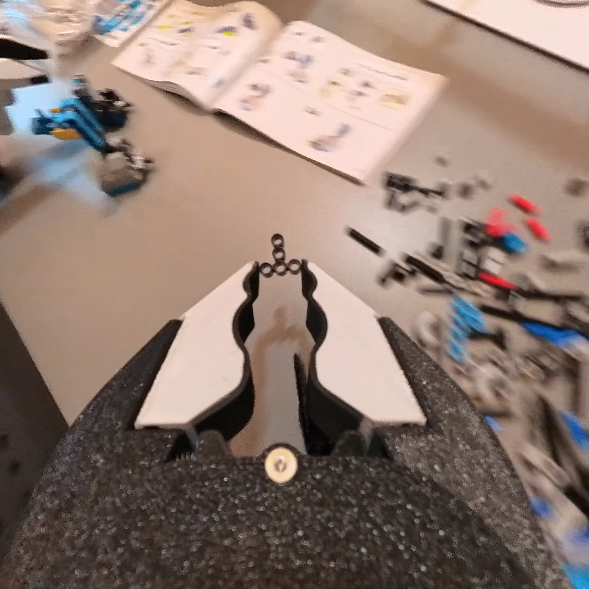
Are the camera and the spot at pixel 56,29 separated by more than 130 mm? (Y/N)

Y.

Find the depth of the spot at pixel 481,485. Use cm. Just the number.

5.4

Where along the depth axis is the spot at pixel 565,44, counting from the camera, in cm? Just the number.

22.4

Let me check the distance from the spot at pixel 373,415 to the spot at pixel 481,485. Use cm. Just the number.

2.2

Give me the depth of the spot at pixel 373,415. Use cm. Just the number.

6.5

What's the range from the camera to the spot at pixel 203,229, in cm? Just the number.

23.4

